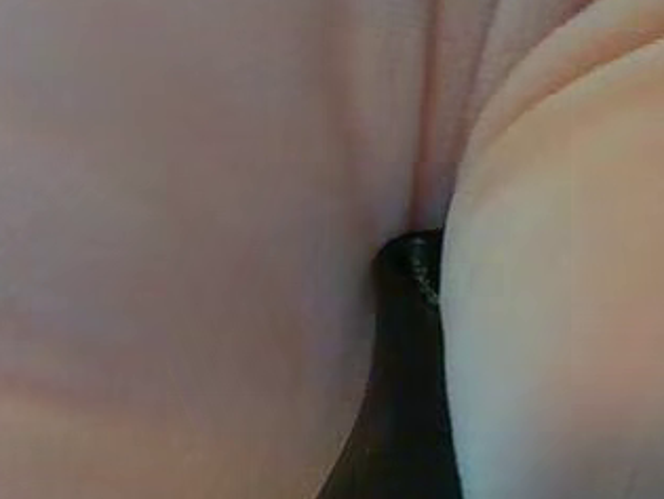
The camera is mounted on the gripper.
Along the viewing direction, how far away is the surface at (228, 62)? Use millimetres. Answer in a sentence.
Its depth is about 87 millimeters.

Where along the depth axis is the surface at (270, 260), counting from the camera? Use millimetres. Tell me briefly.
Depth: 92 millimeters.

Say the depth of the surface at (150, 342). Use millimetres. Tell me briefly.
94 millimeters, roughly.

